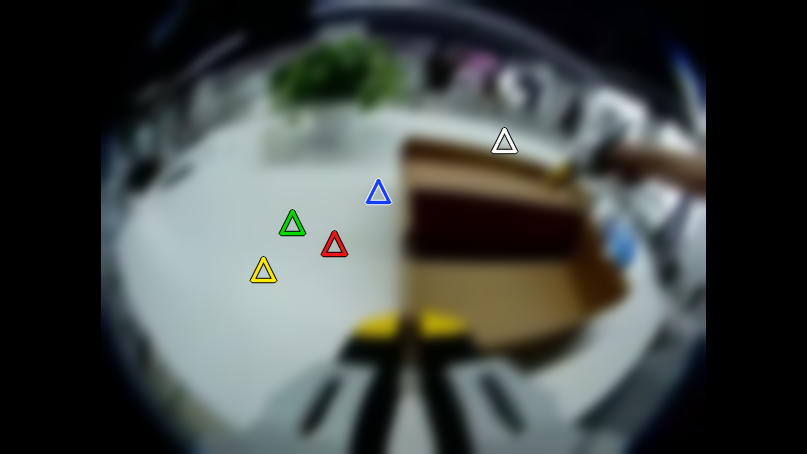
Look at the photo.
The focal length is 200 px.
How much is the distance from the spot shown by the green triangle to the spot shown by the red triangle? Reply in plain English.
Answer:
The Euclidean distance from the spot shown by the green triangle to the spot shown by the red triangle measures 8.8 centimeters.
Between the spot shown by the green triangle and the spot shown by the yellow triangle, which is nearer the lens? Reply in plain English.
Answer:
In the depth comparison of the spot shown by the yellow triangle and the spot shown by the green triangle, the closer one is the spot shown by the yellow triangle.
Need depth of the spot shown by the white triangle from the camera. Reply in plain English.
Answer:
The spot shown by the white triangle lies at roughly 75.6 centimeters from the camera.
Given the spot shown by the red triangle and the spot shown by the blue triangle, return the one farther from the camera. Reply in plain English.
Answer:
Comparing the spot shown by the red triangle with the spot shown by the blue triangle, the object at greater depth is the spot shown by the blue triangle.
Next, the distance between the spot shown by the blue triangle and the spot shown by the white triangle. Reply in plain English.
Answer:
The 3D distance between the spot shown by the blue triangle and the spot shown by the white triangle comes to 70.0 centimeters.
